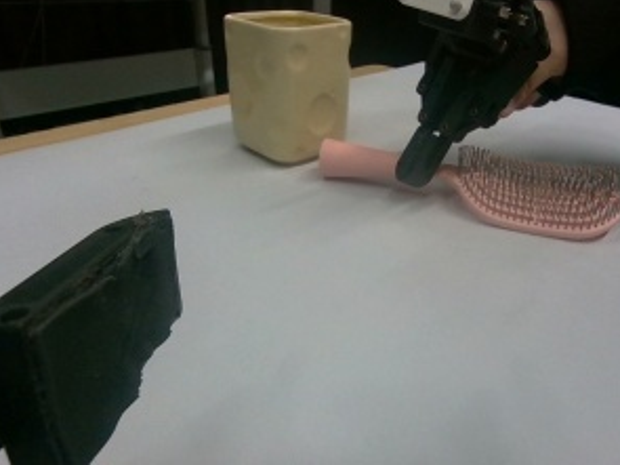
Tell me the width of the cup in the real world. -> roughly 0.097 m
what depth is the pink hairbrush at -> I'd estimate 0.332 m.
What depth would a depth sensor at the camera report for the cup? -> 0.328 m, roughly.
